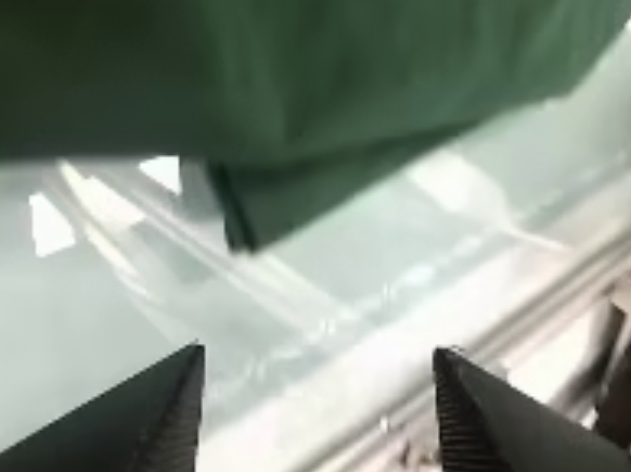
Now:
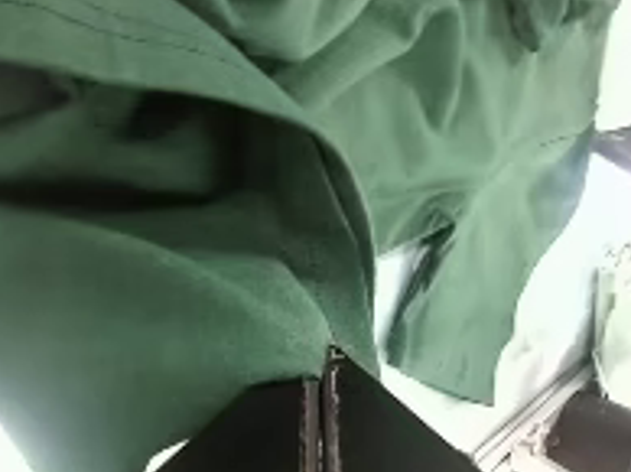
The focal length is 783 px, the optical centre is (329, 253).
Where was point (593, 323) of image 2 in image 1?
out of view
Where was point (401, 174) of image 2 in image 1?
out of view
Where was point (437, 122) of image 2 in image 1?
out of view
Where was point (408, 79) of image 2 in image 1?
out of view
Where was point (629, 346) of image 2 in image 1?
out of view
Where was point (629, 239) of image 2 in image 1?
out of view
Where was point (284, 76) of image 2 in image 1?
out of view
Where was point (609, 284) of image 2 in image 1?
out of view
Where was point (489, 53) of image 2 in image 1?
out of view
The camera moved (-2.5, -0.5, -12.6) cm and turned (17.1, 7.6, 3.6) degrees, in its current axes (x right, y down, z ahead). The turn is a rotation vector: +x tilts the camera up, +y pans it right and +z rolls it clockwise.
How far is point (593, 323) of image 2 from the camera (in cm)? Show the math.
Same point in image 1: out of view, so can't triangulate
Estimated depth ~ 73.2 cm
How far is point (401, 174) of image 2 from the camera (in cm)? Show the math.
Same point in image 1: out of view, so can't triangulate
Estimated depth ~ 34.9 cm
